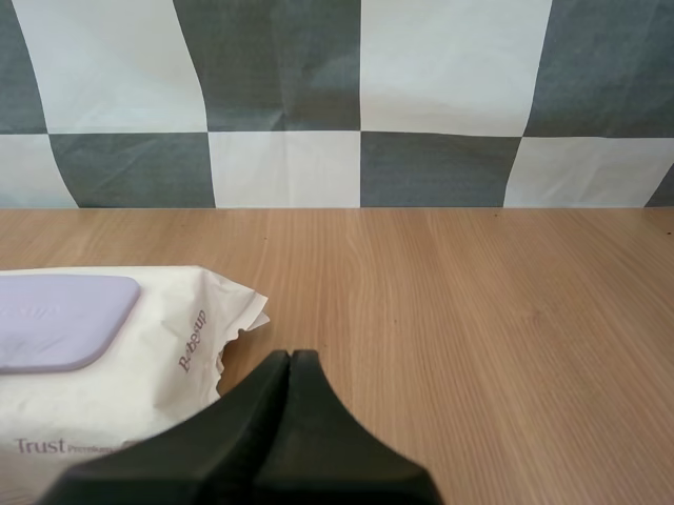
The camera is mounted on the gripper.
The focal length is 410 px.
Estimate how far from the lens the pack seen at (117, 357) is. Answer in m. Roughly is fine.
0.18 m.

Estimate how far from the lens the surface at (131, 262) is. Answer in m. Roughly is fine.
0.36 m.

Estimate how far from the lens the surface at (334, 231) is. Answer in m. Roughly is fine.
0.40 m.

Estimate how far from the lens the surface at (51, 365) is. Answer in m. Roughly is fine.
0.18 m.

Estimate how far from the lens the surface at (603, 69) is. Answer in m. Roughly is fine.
0.35 m.

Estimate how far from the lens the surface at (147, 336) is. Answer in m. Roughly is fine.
0.19 m.

